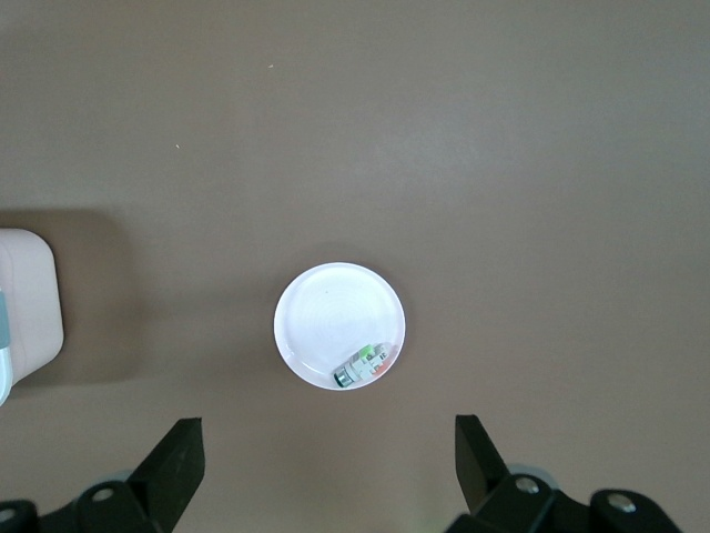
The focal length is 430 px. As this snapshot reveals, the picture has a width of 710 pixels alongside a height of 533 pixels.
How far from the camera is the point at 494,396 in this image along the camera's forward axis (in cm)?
63.4

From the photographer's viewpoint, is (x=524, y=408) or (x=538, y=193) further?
(x=524, y=408)

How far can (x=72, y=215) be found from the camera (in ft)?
1.978

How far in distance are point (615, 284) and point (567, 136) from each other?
22.2cm

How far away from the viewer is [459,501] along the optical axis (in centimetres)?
65.8

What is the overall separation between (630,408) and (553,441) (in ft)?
0.409

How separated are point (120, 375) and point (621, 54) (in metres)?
0.837

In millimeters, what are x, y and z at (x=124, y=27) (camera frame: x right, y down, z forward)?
(-311, -322, 568)

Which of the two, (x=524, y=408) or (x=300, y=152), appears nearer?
(x=300, y=152)

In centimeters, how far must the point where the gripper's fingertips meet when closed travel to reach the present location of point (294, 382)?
49.0

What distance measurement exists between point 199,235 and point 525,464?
23.31 inches

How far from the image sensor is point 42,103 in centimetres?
58.2

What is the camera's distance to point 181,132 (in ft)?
1.924

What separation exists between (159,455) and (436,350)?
1.754 feet

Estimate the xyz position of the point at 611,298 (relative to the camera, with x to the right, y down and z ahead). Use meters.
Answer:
(0.366, 0.043, 0.613)

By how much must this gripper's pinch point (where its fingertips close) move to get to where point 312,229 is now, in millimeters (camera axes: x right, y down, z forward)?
(-53, -114, 440)

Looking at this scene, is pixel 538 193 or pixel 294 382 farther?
pixel 294 382

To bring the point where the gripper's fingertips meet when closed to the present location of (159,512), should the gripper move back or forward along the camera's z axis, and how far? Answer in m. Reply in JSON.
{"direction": "back", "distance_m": 0.046}

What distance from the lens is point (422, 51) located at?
22.42 inches

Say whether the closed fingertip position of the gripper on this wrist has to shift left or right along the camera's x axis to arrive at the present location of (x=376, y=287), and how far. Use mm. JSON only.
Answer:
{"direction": "right", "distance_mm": 38}

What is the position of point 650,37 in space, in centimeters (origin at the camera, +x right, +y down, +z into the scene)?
(38.9, -30.6, 56.5)

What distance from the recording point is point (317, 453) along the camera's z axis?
2.129ft

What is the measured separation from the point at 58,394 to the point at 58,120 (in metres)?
0.399

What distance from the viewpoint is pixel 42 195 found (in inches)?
23.59

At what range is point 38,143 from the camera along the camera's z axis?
0.590 m
